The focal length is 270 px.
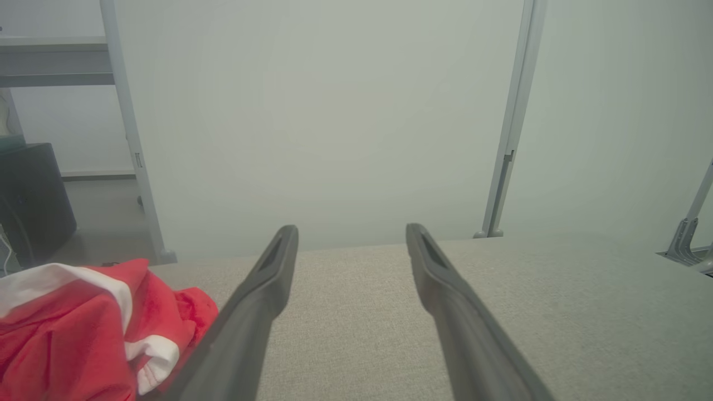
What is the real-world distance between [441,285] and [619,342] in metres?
0.366

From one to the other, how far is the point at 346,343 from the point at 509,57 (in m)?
0.813

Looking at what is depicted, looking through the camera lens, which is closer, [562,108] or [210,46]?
[210,46]

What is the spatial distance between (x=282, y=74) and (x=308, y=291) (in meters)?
0.509

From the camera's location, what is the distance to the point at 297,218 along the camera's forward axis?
0.760 metres

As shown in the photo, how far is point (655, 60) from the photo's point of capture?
30.62 inches

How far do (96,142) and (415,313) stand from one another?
3.115 m

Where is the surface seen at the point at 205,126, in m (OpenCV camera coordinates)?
(-0.355, -0.203, 0.638)

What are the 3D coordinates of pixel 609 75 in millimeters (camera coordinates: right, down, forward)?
(751, -408, 772)

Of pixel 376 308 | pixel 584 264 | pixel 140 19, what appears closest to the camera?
pixel 376 308

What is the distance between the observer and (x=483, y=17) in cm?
65.9

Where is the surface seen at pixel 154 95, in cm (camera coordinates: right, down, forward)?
(-44.9, -26.2, 59.4)

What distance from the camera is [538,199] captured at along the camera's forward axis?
88.6 centimetres

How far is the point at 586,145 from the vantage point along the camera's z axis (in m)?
0.843

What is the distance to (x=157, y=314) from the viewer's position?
242 mm

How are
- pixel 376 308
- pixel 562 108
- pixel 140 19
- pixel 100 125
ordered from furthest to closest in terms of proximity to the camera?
1. pixel 100 125
2. pixel 562 108
3. pixel 140 19
4. pixel 376 308

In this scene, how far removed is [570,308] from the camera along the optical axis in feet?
1.116

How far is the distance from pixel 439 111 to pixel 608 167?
65.6 centimetres

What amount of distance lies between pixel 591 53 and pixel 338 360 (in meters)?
1.025

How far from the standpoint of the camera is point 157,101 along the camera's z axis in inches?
23.64

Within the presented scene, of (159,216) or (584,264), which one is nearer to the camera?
(584,264)

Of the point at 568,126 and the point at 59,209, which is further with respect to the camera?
the point at 59,209

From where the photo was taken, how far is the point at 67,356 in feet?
0.566
